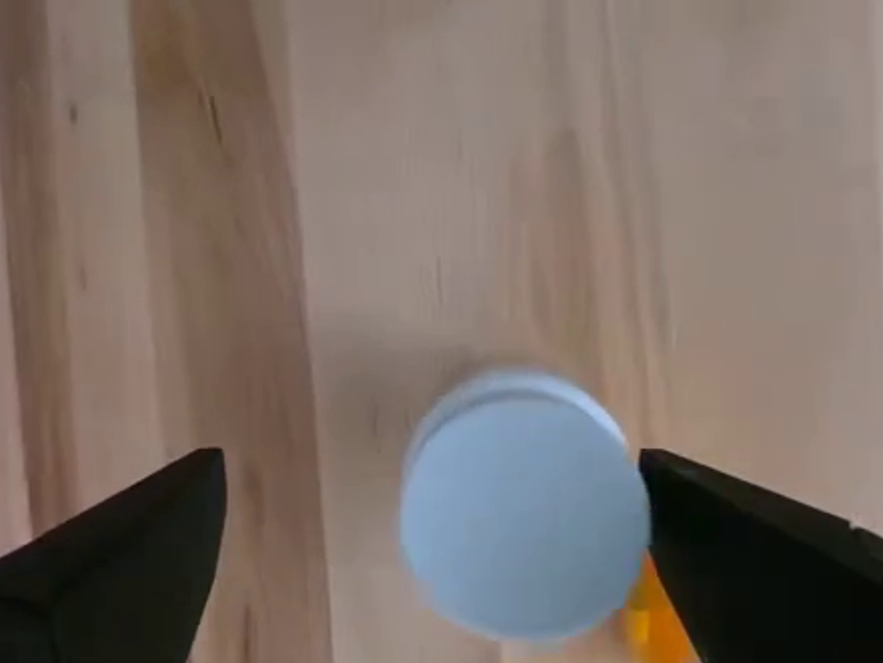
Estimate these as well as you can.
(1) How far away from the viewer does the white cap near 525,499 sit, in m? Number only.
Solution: 0.090
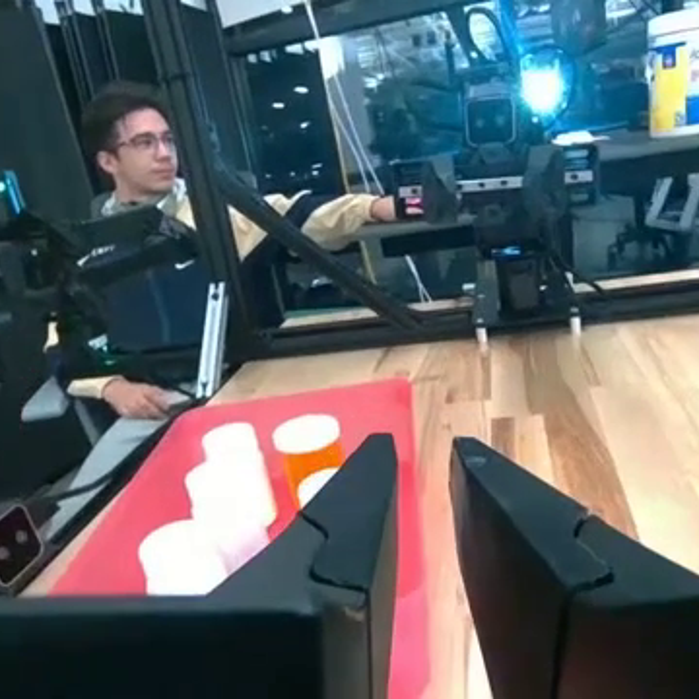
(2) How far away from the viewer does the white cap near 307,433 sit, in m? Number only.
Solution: 0.426
